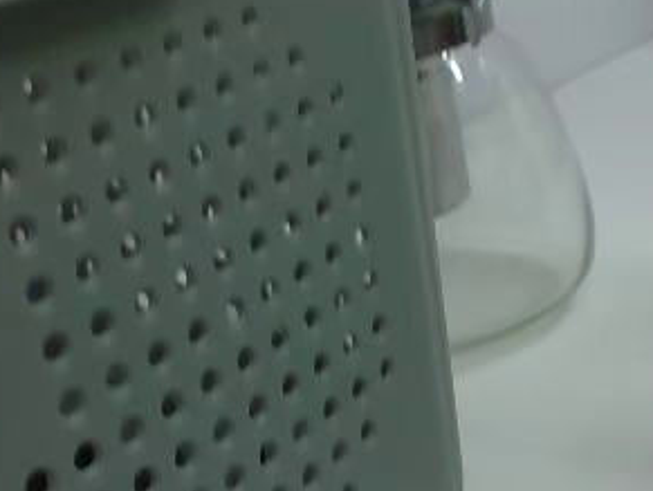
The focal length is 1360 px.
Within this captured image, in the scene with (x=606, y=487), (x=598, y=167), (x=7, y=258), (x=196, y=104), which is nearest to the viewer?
(x=7, y=258)

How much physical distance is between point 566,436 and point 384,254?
0.12m

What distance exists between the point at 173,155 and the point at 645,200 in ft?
1.18

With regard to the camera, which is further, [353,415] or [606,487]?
[606,487]

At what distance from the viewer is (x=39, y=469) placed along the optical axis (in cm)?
22.3

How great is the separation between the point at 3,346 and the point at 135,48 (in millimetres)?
56

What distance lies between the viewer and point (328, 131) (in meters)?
0.27

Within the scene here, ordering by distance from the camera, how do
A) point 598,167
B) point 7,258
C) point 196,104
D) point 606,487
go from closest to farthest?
1. point 7,258
2. point 196,104
3. point 606,487
4. point 598,167

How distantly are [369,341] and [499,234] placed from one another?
0.17 meters

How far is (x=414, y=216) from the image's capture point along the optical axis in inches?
11.81

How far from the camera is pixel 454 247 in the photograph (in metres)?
0.45

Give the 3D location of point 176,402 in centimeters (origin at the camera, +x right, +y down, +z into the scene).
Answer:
(-2.7, 2.8, 24.5)

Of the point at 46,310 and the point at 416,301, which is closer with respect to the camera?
the point at 46,310

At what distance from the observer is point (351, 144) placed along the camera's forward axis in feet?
0.92

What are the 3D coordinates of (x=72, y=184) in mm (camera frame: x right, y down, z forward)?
(-42, -10, 225)

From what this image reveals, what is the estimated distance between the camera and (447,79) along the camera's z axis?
1.419 feet

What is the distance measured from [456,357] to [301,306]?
7.20 inches

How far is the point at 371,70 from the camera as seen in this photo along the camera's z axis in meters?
0.28

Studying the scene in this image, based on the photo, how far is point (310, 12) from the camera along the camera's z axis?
26.8 centimetres

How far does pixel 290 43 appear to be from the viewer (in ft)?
0.87

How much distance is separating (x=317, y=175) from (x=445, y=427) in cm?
7.8

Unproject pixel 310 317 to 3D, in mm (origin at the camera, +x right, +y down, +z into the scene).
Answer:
(-3, 15, 277)

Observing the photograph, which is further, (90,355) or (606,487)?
(606,487)
